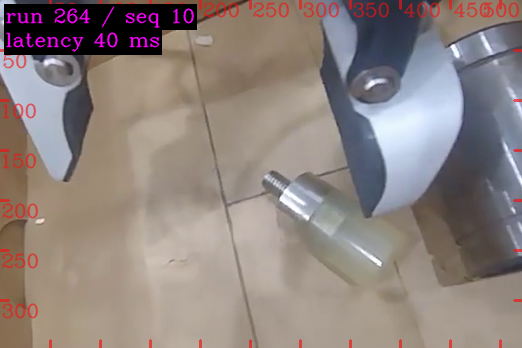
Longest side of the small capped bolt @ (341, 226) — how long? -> ~6.2 cm
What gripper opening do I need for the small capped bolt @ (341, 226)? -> ~2.8 cm
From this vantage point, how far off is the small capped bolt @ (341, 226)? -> ~17.0 cm
